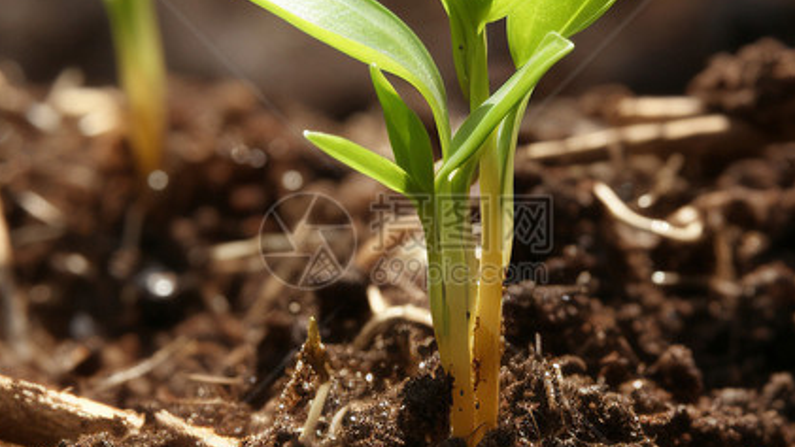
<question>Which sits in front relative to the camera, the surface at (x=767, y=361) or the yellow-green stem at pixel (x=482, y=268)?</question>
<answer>The yellow-green stem at pixel (x=482, y=268) is nearer the lens.</answer>
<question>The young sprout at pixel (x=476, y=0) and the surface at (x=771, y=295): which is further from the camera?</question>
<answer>I'd go with the surface at (x=771, y=295).</answer>
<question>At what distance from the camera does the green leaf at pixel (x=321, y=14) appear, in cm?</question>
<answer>Estimated at 15.0 centimeters.</answer>
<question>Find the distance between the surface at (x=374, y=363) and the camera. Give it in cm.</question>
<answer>I'd say 18.1 centimeters.</answer>
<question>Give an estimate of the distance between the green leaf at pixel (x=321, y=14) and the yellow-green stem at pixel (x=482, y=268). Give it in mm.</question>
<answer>Approximately 30 millimeters.</answer>
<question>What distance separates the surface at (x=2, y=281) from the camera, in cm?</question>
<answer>Around 21.5 centimeters.</answer>
